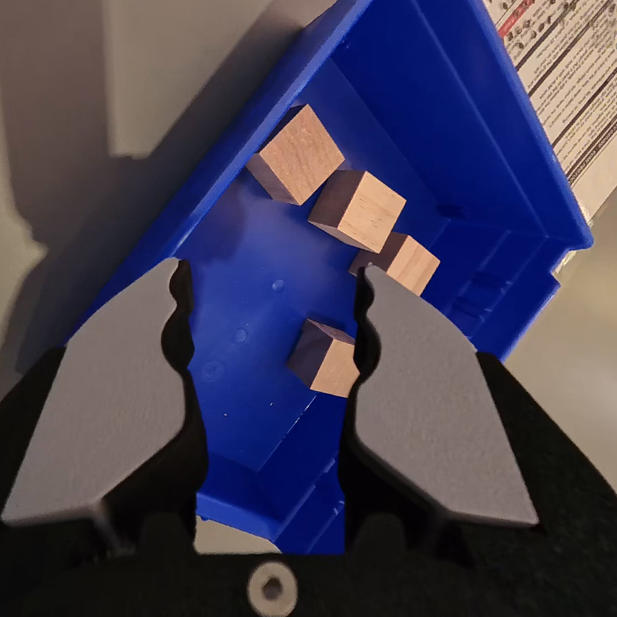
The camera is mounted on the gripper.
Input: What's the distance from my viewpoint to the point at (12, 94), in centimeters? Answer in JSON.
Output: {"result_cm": 18.9}
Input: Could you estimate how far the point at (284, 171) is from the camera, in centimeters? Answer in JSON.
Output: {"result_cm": 22.7}
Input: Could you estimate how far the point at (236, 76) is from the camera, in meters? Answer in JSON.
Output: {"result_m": 0.237}
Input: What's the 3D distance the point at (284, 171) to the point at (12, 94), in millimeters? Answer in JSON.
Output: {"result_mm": 138}
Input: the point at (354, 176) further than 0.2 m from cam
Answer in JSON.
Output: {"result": true}
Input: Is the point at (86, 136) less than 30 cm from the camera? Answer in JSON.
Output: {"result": true}
